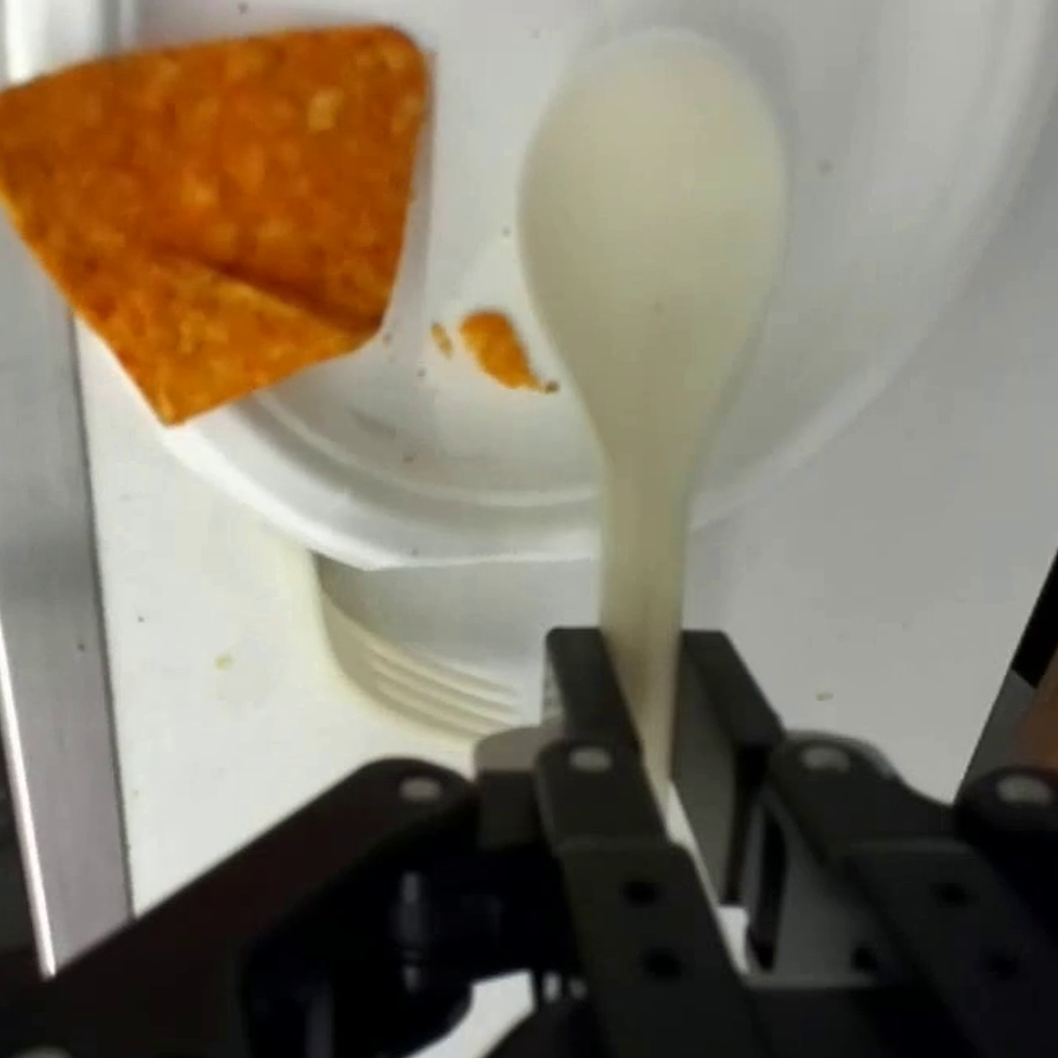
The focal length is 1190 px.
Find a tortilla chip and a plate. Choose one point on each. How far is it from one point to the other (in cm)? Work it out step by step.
Tortilla chip: at (229, 179), depth ≈ 14.9 cm
Plate: at (881, 242), depth ≈ 19.5 cm
Offset in the image plane ≈ 10.0 cm
Depth offset = 19.5 - 14.9 = 4.6 cm
Total distance = sqrt(offset in the image plane^2 + depth offset^2) = sqrt(10.0^2 + 4.6^2) = 11.0 cm
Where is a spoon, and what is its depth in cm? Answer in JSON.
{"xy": [654, 242], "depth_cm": 16.7}
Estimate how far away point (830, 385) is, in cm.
20.3
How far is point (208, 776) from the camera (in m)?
0.218
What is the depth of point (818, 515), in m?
0.232
